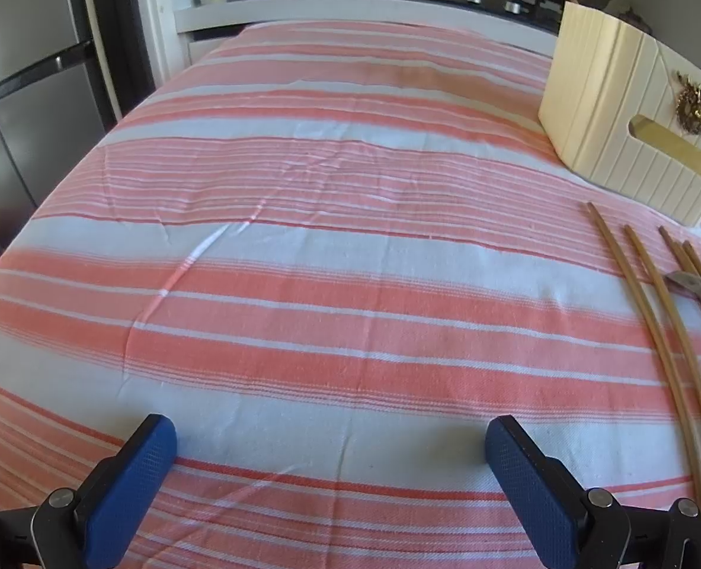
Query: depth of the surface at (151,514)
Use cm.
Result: 8.2cm
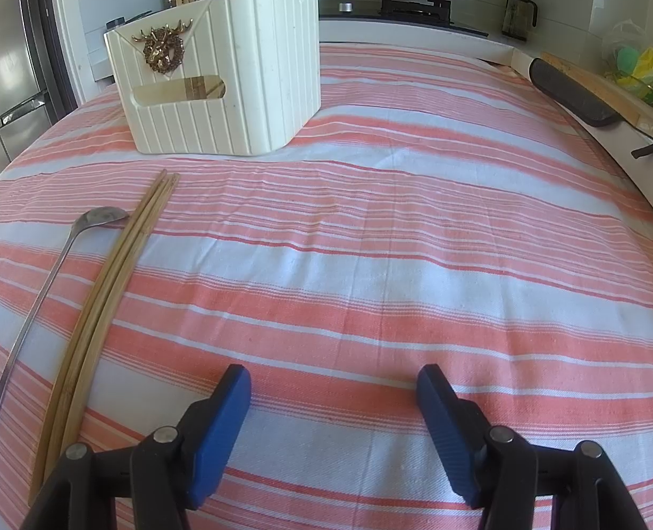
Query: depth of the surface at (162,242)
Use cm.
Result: 17.3cm
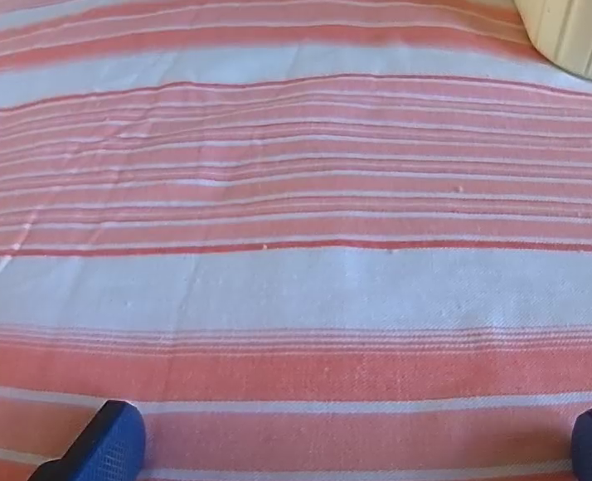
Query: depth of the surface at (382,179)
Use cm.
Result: 15.4cm
